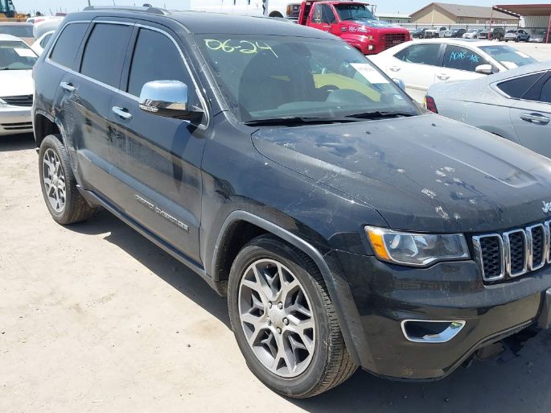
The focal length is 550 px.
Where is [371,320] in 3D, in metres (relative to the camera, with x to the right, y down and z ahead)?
(0.41, 0.49, 2.38)

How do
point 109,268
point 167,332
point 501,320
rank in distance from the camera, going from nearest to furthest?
1. point 501,320
2. point 167,332
3. point 109,268

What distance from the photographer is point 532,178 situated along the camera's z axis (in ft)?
9.36

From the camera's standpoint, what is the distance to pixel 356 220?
94.5 inches

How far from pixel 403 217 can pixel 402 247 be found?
130 mm

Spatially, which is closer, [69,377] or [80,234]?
[69,377]

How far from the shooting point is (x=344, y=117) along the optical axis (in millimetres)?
3429

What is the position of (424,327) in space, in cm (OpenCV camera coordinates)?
(65, 52, 238)

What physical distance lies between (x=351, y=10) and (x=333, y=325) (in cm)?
1607

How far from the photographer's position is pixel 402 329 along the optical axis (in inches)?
92.9

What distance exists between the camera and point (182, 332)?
138 inches

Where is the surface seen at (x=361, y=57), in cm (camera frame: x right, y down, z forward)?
(67, -116, 429)

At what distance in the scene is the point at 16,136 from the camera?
30.4 ft

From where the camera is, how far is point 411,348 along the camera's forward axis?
7.80 ft

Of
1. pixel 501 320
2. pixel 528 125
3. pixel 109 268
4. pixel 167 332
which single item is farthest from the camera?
pixel 528 125

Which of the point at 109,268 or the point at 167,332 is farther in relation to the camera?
the point at 109,268

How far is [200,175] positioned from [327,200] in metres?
0.94

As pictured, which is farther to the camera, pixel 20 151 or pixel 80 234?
pixel 20 151

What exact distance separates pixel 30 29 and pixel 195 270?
16132mm

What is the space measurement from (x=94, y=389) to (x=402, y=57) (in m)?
8.43

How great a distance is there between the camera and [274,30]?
12.9 ft

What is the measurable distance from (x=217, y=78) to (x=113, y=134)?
1100mm

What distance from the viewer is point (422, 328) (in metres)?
2.38
